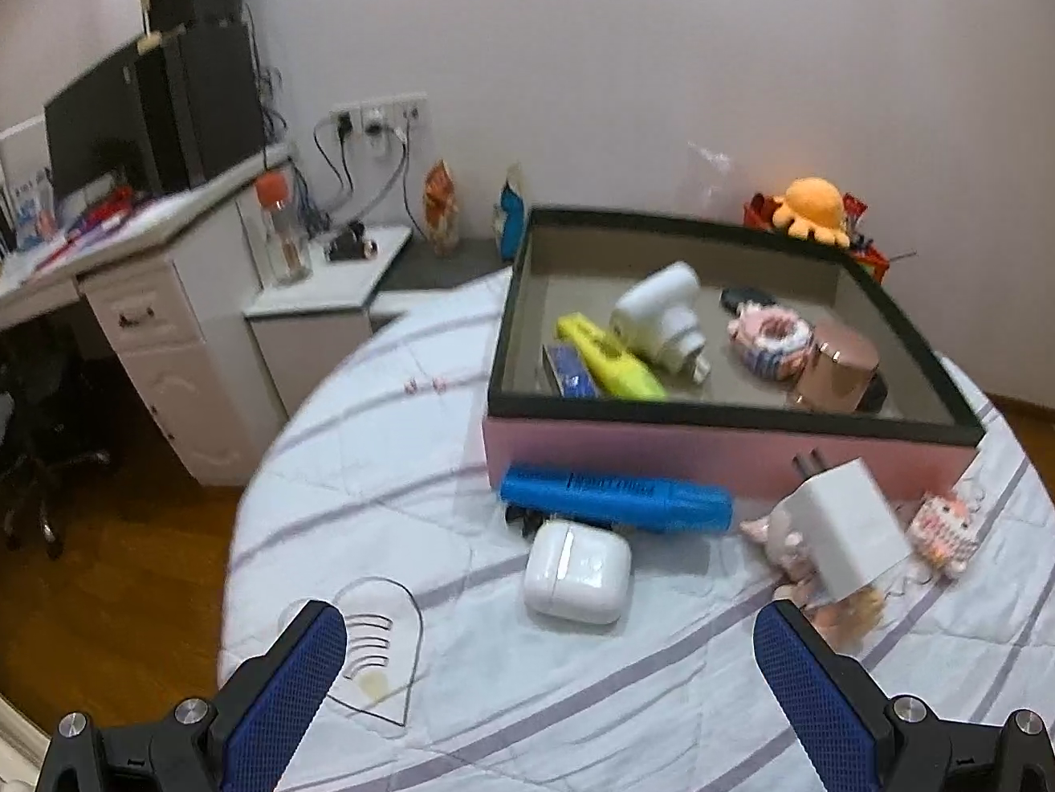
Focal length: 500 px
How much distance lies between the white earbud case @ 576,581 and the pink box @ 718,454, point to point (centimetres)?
9.0 cm.

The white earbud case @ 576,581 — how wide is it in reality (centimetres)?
4.3 cm.

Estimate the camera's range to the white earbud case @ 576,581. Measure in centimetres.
19.3 cm.

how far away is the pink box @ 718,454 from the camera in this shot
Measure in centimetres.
22.2 cm.

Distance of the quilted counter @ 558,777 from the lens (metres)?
0.155 m.

